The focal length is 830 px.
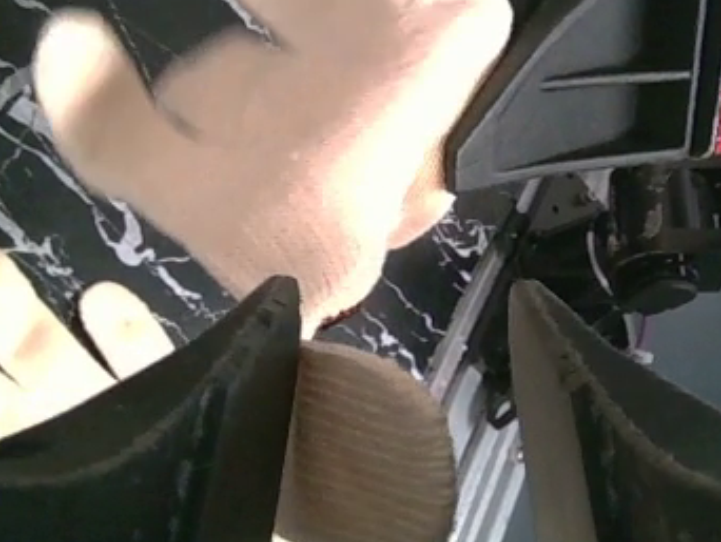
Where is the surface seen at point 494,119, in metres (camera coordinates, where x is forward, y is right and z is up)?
(0.193, 0.032, 0.036)

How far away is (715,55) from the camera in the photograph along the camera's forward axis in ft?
0.704

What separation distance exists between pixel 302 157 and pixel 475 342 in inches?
14.68

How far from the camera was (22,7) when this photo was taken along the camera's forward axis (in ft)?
1.294

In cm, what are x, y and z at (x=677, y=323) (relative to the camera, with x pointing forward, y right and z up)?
(67.4, 26.2, -4.3)

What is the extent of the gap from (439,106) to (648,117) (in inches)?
3.08

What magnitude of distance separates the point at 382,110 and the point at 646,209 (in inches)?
13.54

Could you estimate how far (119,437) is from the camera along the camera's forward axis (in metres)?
0.080

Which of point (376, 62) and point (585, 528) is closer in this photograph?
point (585, 528)

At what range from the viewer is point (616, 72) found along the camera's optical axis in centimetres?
21.5

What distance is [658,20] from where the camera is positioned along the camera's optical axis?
217 millimetres

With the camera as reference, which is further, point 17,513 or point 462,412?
point 462,412

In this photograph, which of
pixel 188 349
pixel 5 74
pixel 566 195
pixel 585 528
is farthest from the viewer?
pixel 566 195

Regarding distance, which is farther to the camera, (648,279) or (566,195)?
(566,195)

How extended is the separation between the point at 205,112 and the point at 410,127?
4.5 cm

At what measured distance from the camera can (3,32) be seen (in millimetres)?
386

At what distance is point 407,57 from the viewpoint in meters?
0.179

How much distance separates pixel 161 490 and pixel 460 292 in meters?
0.472

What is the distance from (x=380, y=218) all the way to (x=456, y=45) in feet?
0.148

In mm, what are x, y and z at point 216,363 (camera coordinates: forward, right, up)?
(102, -17, -11)

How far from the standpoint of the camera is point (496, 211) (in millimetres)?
577

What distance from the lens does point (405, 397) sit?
11.9 cm

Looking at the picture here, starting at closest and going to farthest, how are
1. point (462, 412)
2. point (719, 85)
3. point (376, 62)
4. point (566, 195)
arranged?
1. point (376, 62)
2. point (719, 85)
3. point (462, 412)
4. point (566, 195)
